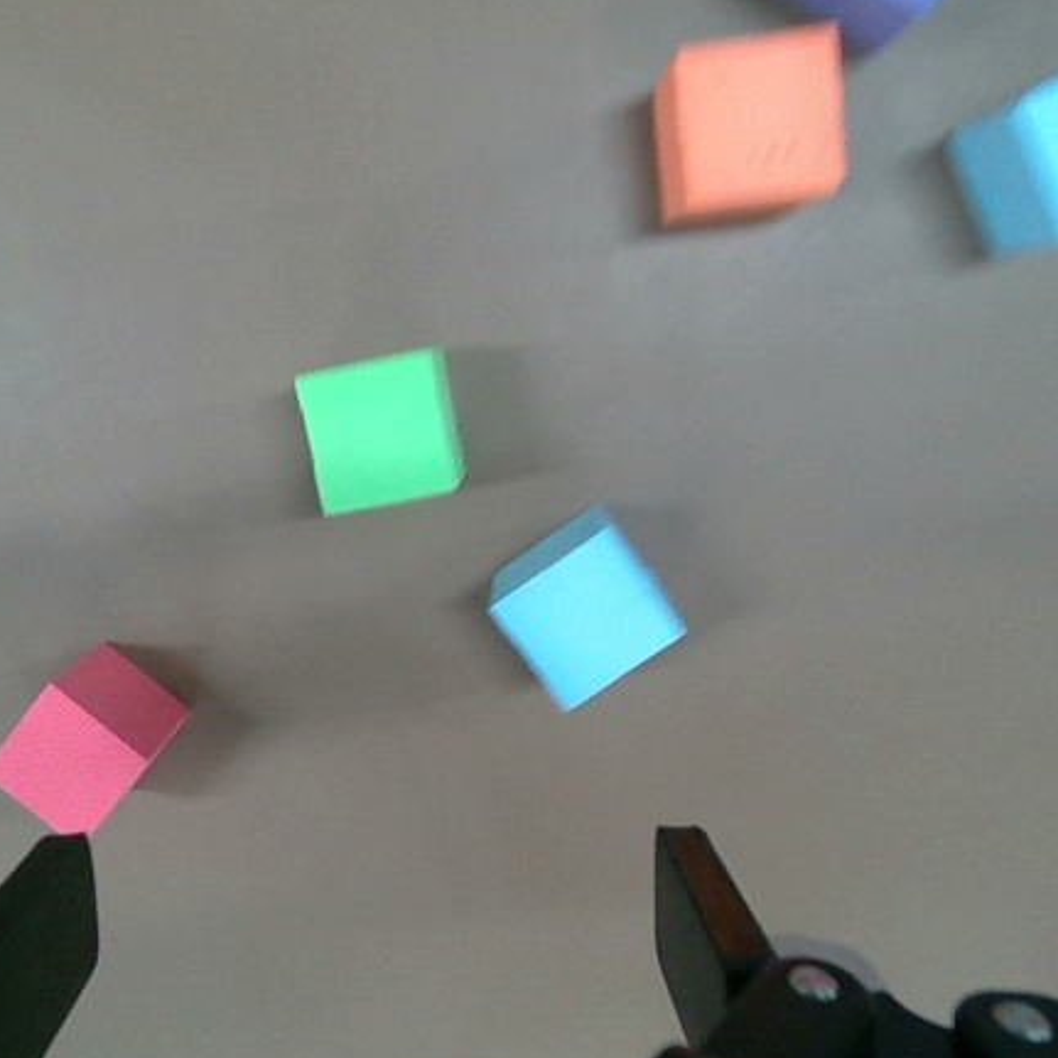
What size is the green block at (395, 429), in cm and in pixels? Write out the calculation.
True span: about 6.3 cm
Edges: (310, 447), (455, 417)
Span in the image = sqrt((455 - 310)^2 + (447 - 417)^2) = 148 px
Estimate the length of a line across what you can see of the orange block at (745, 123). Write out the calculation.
True span: about 7.3 cm
Edges: (655, 133), (843, 114)
Span in the image = sqrt((843 - 655)^2 + (133 - 114)^2) = 189 px
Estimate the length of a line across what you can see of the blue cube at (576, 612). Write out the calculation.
True span: about 6.5 cm
Edges: (521, 651), (644, 566)
Span in the image = sqrt((644 - 521)^2 + (651 - 566)^2) = 150 px
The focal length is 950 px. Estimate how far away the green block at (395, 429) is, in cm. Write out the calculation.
Depth = focal length * true span / span in the image = 950 * 6.3 / 148 = 40.4 cm
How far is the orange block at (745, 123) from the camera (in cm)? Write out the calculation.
Depth = focal length * true span / span in the image = 950 * 7.3 / 189 = 36.7 cm
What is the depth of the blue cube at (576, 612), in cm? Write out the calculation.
Depth = focal length * true span / span in the image = 950 * 6.5 / 150 = 41.2 cm
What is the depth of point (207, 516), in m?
0.48
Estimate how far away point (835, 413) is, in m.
0.44
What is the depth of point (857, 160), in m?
0.42
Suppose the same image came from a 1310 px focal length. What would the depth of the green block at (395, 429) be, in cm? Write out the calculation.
Depth = focal length * true span / span in the image = 1310 * 6.3 / 148 = 55.8 cm
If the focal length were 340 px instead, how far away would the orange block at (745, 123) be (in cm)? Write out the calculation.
Depth = focal length * true span / span in the image = 340 * 7.3 / 189 = 13.1 cm
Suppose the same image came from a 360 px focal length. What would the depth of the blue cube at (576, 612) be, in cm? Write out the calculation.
Depth = focal length * true span / span in the image = 360 * 6.5 / 150 = 15.6 cm
